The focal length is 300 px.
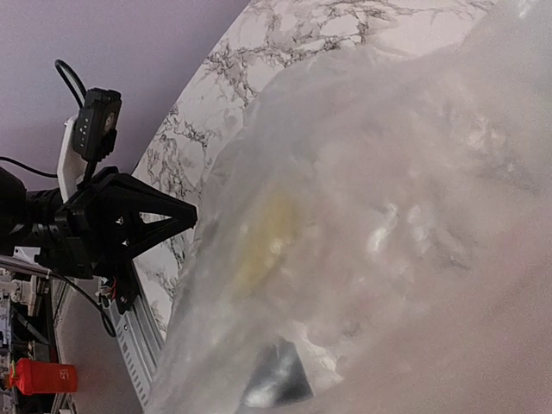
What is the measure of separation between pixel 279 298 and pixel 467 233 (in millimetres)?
171

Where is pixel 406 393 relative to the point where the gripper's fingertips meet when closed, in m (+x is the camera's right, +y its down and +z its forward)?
(0.098, 0.086, 0.077)

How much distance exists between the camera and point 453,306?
17.2 cm

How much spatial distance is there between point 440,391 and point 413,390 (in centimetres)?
2.0

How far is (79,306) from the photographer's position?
597 millimetres

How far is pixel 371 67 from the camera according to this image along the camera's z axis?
0.270 m

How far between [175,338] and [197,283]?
0.081m

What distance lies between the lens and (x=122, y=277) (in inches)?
17.64

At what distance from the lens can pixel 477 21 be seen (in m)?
0.202

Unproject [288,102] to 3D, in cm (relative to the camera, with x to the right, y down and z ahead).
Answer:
(2.2, -11.9, 33.0)

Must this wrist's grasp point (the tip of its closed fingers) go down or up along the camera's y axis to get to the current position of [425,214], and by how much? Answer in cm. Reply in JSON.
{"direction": "up", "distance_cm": 4.4}

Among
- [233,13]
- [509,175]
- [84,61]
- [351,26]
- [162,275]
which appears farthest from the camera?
[233,13]

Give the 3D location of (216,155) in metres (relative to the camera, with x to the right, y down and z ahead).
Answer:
(-0.071, -0.065, 0.388)

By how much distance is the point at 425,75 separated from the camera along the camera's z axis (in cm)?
23.0

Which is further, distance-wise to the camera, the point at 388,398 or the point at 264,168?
the point at 264,168

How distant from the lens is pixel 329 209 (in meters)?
0.259

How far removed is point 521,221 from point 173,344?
1.257 feet

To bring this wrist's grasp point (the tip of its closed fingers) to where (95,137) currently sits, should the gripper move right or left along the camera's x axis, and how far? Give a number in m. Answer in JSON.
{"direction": "left", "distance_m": 0.130}

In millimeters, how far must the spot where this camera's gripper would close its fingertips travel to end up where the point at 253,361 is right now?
192

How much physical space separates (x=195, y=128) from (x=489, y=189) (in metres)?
0.400

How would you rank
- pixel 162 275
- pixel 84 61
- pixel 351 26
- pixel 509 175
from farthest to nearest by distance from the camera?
1. pixel 84 61
2. pixel 162 275
3. pixel 351 26
4. pixel 509 175

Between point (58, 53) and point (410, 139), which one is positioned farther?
point (58, 53)

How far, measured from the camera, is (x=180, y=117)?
48.9cm

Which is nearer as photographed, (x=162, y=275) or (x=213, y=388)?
(x=213, y=388)

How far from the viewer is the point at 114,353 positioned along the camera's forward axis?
0.434 meters

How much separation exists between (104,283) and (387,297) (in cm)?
49.4

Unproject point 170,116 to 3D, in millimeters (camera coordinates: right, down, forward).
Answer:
(-187, -167, 521)
